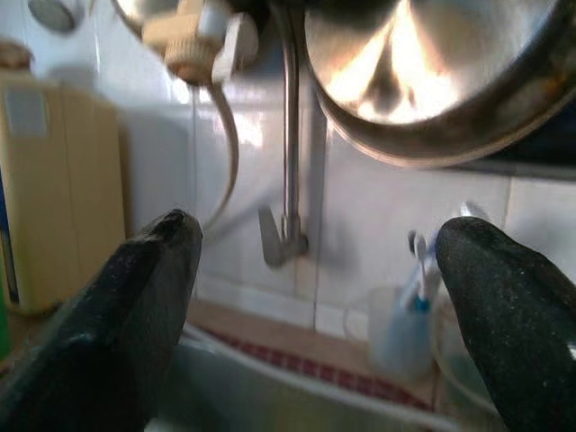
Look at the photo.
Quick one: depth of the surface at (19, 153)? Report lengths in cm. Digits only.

39.7

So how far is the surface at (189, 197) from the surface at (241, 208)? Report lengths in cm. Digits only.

8.7

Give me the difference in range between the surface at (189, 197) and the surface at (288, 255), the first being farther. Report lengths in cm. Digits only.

11.7

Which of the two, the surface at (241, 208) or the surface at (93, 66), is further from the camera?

surface at (93, 66)

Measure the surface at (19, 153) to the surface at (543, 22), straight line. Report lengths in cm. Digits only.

49.3

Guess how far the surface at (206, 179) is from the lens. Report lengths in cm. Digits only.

49.6

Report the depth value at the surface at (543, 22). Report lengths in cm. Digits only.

23.6

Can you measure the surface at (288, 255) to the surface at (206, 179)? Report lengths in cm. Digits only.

17.6

